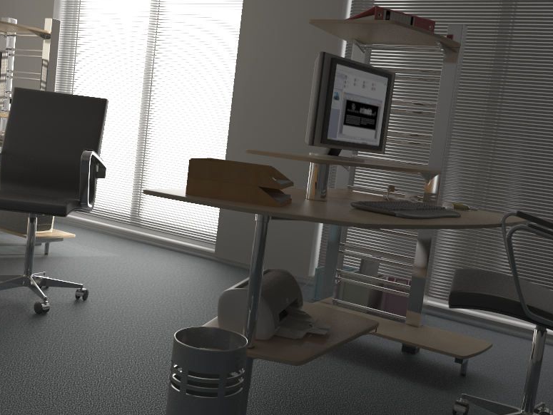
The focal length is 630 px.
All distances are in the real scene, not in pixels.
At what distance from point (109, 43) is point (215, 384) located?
13.4ft

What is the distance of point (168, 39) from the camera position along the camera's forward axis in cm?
512

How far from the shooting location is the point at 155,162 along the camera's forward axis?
5.07 m

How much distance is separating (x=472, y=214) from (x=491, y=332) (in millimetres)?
1255

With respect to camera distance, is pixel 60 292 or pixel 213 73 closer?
pixel 60 292

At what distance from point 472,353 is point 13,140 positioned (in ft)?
8.13

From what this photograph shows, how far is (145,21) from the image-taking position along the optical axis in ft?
17.2

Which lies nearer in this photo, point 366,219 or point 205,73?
point 366,219

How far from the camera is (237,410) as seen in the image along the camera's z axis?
1.76 m

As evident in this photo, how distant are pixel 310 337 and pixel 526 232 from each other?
1979mm

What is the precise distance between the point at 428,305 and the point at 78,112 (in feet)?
7.61

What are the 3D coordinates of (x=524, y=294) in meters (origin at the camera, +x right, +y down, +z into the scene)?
(0.81, 0.29, 2.04)

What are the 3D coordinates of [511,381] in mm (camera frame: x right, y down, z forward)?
(1051, 778, 2811)

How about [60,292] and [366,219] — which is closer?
[366,219]

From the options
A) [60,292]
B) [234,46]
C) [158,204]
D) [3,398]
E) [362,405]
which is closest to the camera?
[3,398]

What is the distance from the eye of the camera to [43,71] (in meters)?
4.35

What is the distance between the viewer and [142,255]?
457 centimetres

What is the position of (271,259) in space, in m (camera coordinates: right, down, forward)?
(-0.03, 0.36, 4.45)

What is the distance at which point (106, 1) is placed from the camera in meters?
5.29

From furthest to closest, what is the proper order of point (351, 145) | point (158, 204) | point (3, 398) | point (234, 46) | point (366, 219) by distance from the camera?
1. point (158, 204)
2. point (234, 46)
3. point (351, 145)
4. point (3, 398)
5. point (366, 219)

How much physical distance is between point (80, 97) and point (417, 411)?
2303 millimetres

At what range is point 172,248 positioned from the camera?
4886 millimetres

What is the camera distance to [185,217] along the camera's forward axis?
508 cm
